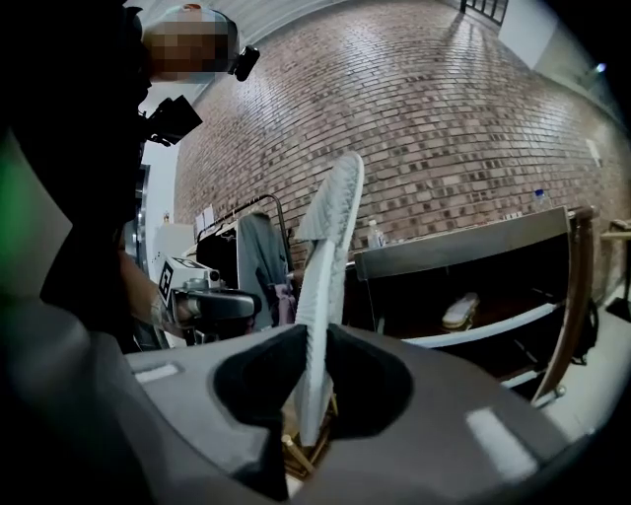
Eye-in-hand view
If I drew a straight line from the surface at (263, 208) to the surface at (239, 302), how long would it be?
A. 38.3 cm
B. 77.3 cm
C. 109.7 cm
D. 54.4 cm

C. 109.7 cm

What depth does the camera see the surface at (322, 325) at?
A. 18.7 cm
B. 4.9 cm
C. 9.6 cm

C. 9.6 cm

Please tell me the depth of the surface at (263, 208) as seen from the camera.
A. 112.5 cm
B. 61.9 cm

A. 112.5 cm

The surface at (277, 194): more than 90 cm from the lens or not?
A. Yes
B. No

A. Yes

